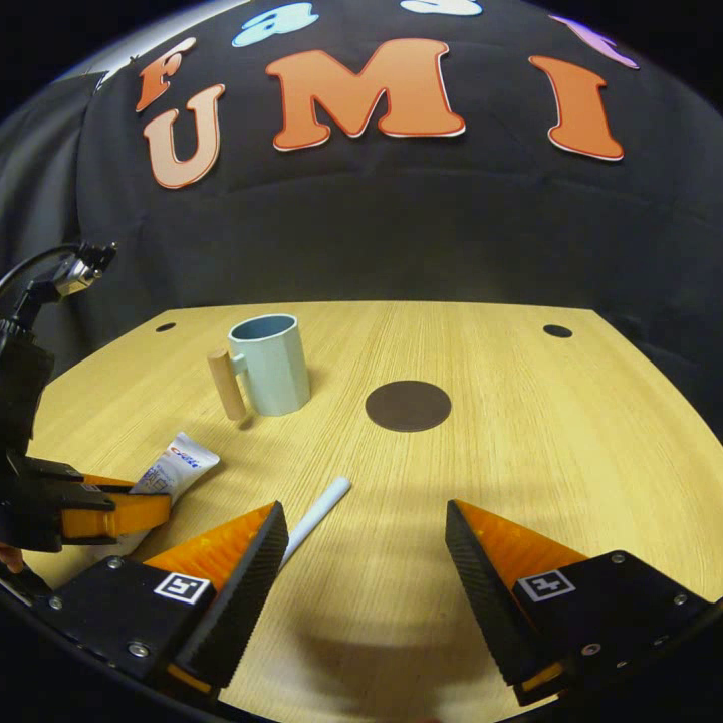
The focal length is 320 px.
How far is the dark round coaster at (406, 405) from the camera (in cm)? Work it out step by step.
Real size ≈ 9.0 cm
Edges: (366, 406), (450, 406)
Size in pixels = 450 − 366 = 84 px
Depth = focal length × real size ÷ size in pixels = 320 × 9.0 ÷ 84 = 34.3 cm
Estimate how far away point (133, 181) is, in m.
0.572
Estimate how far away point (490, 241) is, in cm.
51.5
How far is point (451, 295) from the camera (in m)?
0.616
